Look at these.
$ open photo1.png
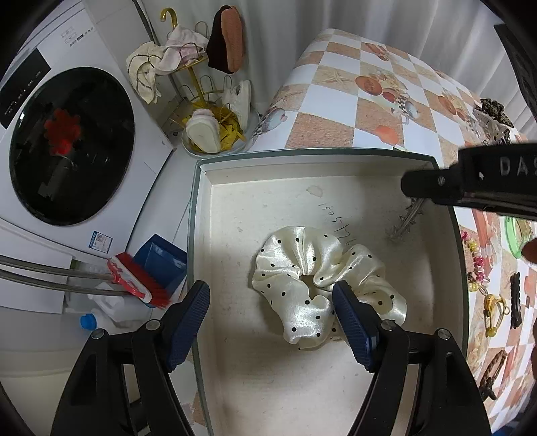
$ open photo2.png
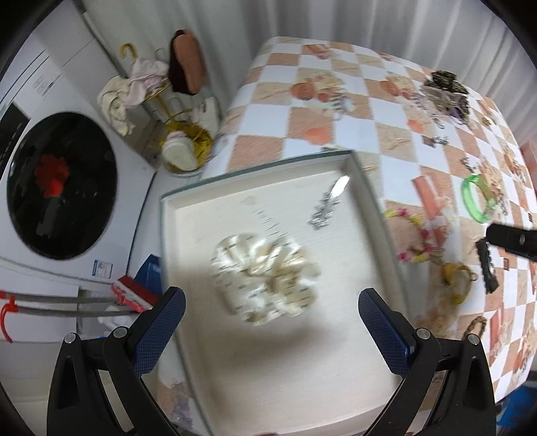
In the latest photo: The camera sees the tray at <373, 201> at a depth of 179 mm.
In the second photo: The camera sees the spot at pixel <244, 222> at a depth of 210 mm.
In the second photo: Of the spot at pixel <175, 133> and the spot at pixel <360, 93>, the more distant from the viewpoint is the spot at pixel <175, 133>.
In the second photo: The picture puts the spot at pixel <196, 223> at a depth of 216 mm.
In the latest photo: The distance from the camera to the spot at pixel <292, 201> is 213 mm.
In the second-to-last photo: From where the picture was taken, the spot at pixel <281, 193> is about 168 mm away.
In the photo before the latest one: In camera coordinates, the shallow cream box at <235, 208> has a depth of 167 mm.
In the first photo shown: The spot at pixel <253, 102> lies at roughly 793 mm from the camera.
